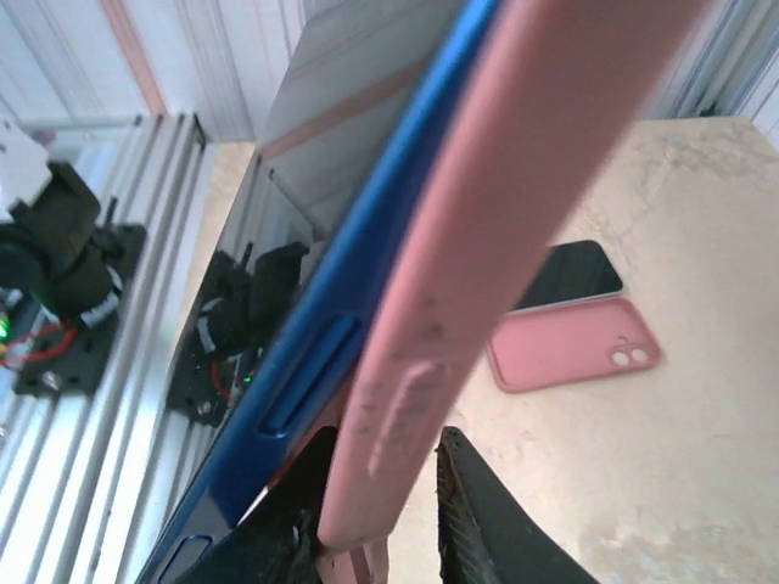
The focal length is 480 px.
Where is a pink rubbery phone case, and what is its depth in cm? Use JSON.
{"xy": [590, 340], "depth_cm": 43.3}
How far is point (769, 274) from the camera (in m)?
0.480
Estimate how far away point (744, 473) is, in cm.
36.5
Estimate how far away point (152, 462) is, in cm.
37.9
